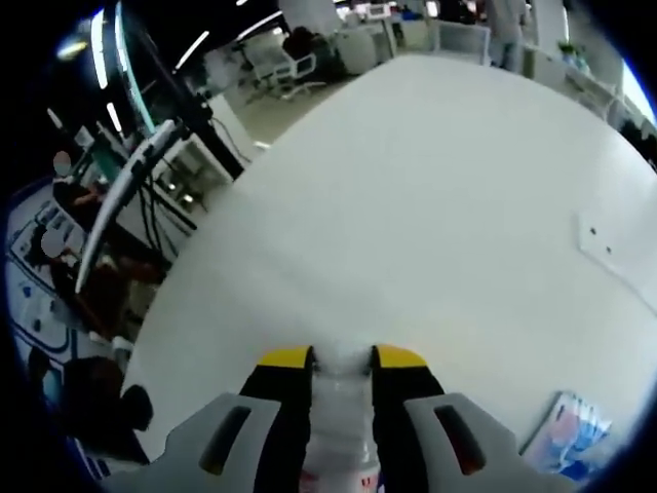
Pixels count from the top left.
1. how far is it the surface at (x=349, y=177) to the surface at (x=181, y=355)
In mm, please. No need to be exact. Reply in plain English.
Looks like 289 mm.
2. What's the range from the camera to the surface at (x=426, y=267), in mm? No need to be exact. Reply in plain English.
Around 161 mm.
3. Depth to the bottle at (x=339, y=411), please. In mm, please. No need to be exact. Reply in plain English.
Close to 125 mm.
4. Please verify whether the lens is less than 2000 mm from the surface at (x=213, y=86). (Y/N)
N
5. Does the camera see the surface at (x=349, y=177) from a shorter distance than the surface at (x=237, y=108)? (Y/N)
Y
6. Find the distance between the surface at (x=505, y=125) and the camera. In mm, please. No need to be exact. Reply in plain English.
Approximately 211 mm.
7. what depth is the surface at (x=181, y=355) at
In mm, please. No need to be exact. Reply in plain English.
The surface at (x=181, y=355) sits about 184 mm away.
